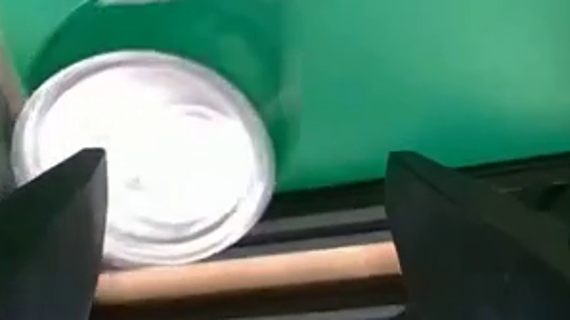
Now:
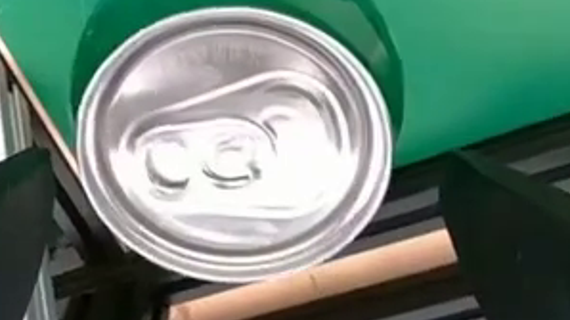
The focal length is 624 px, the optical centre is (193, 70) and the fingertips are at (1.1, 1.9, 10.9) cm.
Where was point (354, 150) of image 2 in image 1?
[241, 175]
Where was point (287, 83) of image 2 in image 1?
[201, 115]
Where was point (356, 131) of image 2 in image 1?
[249, 160]
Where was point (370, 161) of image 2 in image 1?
[254, 185]
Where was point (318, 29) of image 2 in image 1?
[230, 83]
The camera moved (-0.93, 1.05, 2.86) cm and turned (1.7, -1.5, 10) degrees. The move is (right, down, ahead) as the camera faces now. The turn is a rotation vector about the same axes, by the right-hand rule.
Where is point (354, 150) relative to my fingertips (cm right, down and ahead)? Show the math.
In image 1: (241, 175)
Lens distortion: small
With the camera's turn undone = (241, 175) rotated by (-1.7, 1.5, -10) degrees = (277, 183)
Shift in x = 277 - 354 = -77 px
Pixels from centre = 277 - 193 = 84 px
Depth = (focal length * move right - pixels from centre * move ahead) / shift = (624 * (-0.93) - 84 * 2.86) / (-77) = (-580.32 - 240.24) / (-77) = -820.56 / (-77) = 10.7 cm
Right of the camera = (x - centre x) * depth / focal length = (354 - 193) * 10.7 / 624 = 2.8 cm
Down from the camera = (y - centre y) * depth / focal length = (150 - 70) * 10.7 / 624 = 1.4 cm
From the fingertips = (right, down, depth) - fingertips = (2.8, 1.4, 10.7) - (1.1, 1.9, 10.9) = (1.7, -0.5, -0.2) cm
Between the fingers? yes
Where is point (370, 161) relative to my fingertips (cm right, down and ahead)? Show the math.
In image 1: (254, 185)
Lens distortion: small
With the camera's turn undone = (254, 185) rotated by (-1.7, 1.5, -10) degrees = (292, 191)
Shift in x = 292 - 370 = -78 px
Pixels from centre = 292 - 193 = 99 px
Depth = (focal length * move right - pixels from centre * move ahead) / shift = (624 * (-0.93) - 99 * 2.86) / (-78) = (-580.32 - 283.14) / (-78) = -863.46 / (-78) = 11.1 cm
Right of the camera = (x - centre x) * depth / focal length = (370 - 193) * 11.1 / 624 = 3.1 cm
Down from the camera = (y - centre y) * depth / focal length = (161 - 70) * 11.1 / 624 = 1.6 cm
From the fingertips = (right, down, depth) - fingertips = (3.1, 1.6, 11.1) - (1.1, 1.9, 10.9) = (2.0, -0.3, 0.2) cm
Between the fingers? maybe
